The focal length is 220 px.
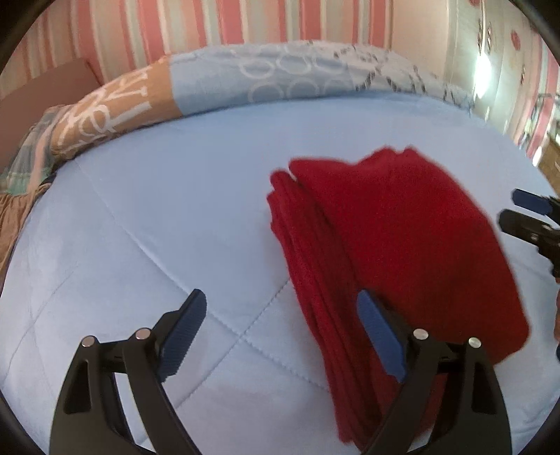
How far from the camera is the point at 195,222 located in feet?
0.759

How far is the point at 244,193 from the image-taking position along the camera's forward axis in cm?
26.0

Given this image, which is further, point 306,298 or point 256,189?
point 256,189

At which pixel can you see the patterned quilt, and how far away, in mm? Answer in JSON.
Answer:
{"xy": [280, 77], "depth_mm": 462}

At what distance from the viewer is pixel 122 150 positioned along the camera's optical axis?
0.413 metres

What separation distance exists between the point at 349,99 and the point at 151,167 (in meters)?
0.528

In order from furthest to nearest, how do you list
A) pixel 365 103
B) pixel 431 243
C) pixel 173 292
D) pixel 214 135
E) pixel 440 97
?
pixel 440 97, pixel 365 103, pixel 214 135, pixel 173 292, pixel 431 243

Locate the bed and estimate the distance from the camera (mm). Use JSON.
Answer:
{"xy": [147, 217], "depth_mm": 243}

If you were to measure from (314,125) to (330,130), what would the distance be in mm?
36

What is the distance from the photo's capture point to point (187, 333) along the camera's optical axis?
0.082m

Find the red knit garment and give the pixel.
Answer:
(396,245)

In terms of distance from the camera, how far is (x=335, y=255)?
0.457 feet

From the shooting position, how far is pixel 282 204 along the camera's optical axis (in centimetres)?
16.5

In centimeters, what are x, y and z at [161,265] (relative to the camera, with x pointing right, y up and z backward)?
(-12.2, -3.6, -19.5)

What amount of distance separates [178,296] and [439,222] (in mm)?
224

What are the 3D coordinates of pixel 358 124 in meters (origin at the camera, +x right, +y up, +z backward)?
(0.163, 0.219, -0.390)

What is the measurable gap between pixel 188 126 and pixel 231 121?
0.111m

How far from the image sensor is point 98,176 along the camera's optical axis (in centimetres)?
34.3

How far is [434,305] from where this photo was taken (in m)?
0.104

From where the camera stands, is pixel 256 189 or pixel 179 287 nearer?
pixel 179 287
